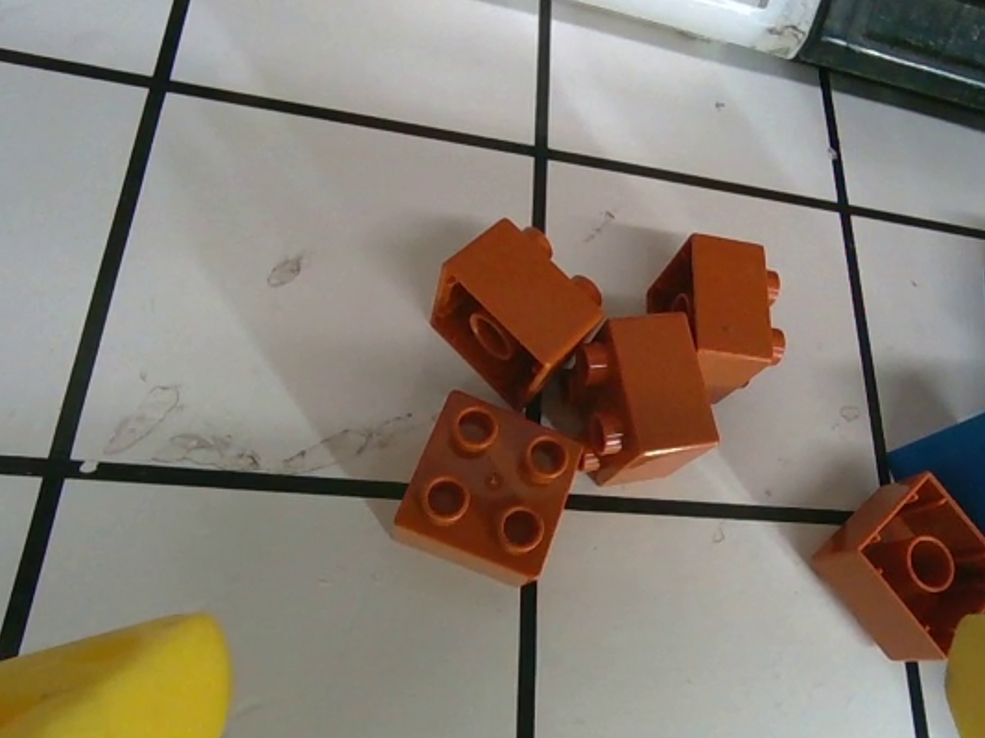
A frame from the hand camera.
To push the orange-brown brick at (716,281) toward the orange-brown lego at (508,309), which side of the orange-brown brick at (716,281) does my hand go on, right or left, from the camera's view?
Right.
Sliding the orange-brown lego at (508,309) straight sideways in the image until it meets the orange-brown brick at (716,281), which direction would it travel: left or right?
Right.
